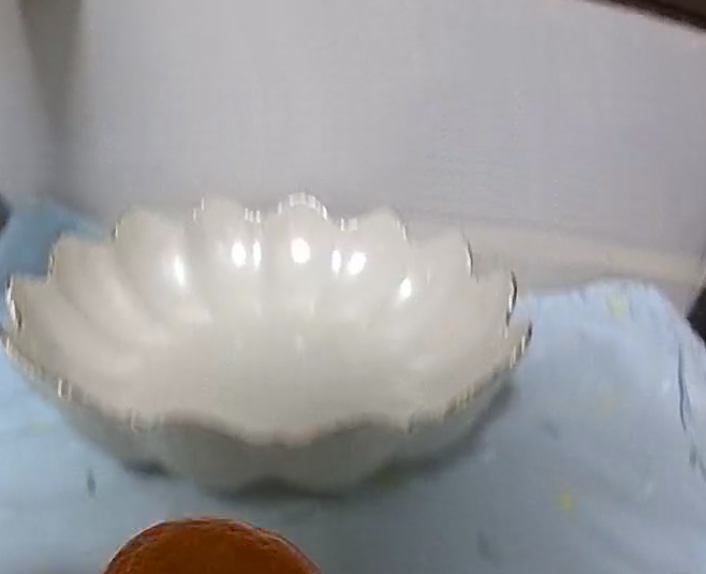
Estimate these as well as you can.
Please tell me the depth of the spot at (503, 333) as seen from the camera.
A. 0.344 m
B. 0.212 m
A
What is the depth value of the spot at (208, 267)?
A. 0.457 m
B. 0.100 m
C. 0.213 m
A
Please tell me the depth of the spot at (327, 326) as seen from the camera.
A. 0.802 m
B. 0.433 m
B
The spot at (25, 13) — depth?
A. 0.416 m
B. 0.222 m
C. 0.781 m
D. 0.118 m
A
